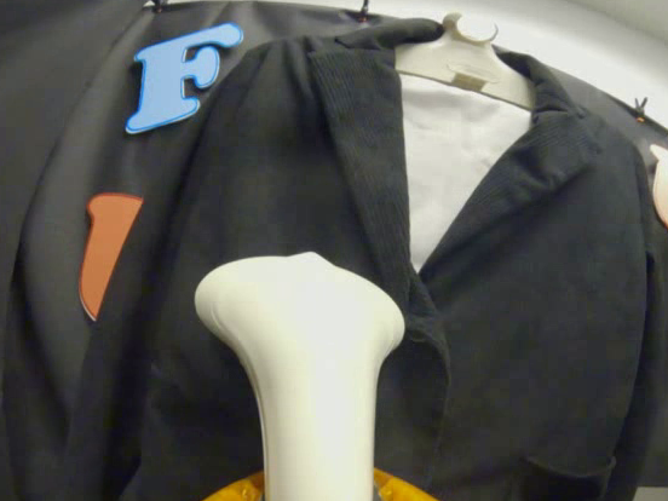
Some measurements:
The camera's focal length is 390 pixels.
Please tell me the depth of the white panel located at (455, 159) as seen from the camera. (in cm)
Depth: 27.0 cm.
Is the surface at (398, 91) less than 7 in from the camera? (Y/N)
N
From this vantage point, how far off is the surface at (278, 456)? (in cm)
Depth: 10.0 cm.
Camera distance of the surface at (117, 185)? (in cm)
Roughly 70.5 cm from the viewpoint.
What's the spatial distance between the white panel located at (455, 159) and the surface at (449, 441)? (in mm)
Approximately 219 mm.
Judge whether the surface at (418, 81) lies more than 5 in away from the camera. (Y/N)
Y
